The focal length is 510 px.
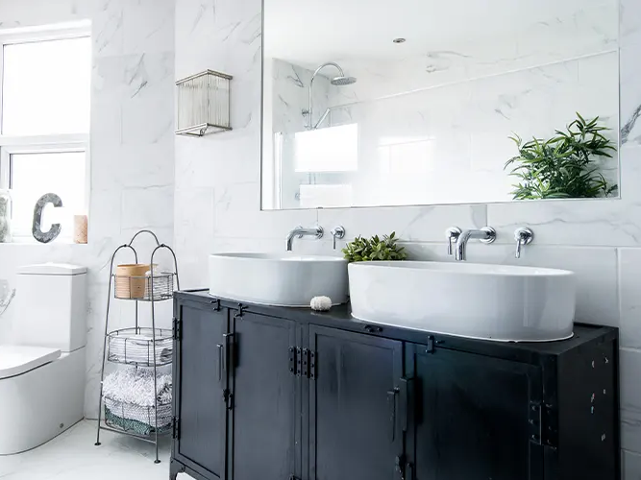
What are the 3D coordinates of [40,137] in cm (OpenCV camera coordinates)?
(-171, -63, 290)

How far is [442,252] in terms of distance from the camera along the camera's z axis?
1.79m

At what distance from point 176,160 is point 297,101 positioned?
2.63 feet

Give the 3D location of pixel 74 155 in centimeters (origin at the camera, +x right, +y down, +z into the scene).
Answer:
(-152, -53, 295)

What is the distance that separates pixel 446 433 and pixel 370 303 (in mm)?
375

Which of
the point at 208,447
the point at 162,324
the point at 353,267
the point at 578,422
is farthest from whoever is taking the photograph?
the point at 162,324

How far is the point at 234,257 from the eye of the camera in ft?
6.09

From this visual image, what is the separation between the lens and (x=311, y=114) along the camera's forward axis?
7.13ft

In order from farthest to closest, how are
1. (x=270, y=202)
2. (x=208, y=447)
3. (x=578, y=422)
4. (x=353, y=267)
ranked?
1. (x=270, y=202)
2. (x=208, y=447)
3. (x=353, y=267)
4. (x=578, y=422)

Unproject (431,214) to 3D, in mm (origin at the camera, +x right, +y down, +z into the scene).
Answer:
(366, -87, 1817)

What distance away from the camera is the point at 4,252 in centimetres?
279

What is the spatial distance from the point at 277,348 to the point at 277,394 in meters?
0.15

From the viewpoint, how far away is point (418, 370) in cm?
138

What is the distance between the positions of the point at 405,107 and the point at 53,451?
2.26 meters

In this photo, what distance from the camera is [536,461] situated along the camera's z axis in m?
1.20

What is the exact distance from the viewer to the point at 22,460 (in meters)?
2.23

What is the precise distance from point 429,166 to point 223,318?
909mm

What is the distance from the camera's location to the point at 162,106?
2.71 m

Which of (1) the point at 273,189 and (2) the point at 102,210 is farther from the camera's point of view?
(2) the point at 102,210

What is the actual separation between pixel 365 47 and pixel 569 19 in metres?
0.68

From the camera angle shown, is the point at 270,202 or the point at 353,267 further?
the point at 270,202

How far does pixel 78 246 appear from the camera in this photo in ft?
9.10

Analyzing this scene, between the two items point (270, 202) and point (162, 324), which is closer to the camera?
point (270, 202)
